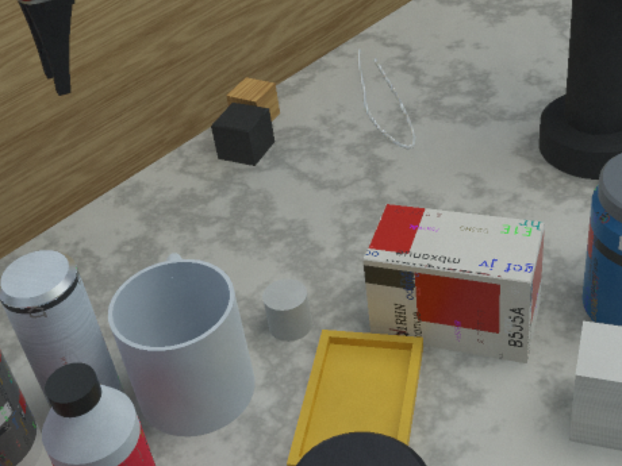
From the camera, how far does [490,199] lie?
79.0 cm

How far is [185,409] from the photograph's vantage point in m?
0.614

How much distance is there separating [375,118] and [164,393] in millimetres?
407

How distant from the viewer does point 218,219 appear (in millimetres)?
813

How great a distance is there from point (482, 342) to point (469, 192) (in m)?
0.189

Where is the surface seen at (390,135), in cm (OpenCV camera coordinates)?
(7.5, -9.3, 87.5)

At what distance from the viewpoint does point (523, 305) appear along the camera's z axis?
0.614 metres

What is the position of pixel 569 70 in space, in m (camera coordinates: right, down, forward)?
(0.214, -0.134, 0.772)

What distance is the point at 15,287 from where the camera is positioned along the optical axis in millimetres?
569

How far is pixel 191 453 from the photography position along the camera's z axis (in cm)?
62.2

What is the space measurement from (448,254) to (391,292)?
0.162 ft

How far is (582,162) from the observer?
783 mm

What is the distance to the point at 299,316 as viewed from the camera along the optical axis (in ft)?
2.224

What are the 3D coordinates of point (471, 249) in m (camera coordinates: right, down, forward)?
(0.108, 0.011, 0.628)

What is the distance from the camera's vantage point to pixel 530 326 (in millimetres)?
639
